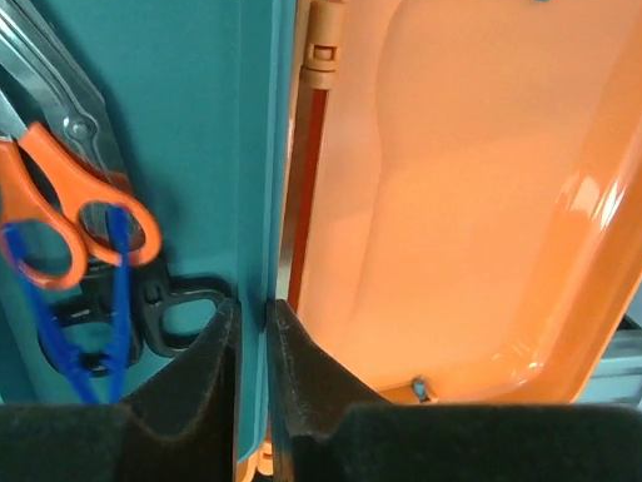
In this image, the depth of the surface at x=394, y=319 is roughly 23.4 centimeters.
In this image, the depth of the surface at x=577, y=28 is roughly 19.2 centimeters.
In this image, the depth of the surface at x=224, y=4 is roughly 12.1 centimeters.
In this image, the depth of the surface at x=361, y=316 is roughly 22.4 centimeters.
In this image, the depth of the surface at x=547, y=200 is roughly 23.4 centimeters.
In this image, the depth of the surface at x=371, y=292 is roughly 21.9 centimeters.
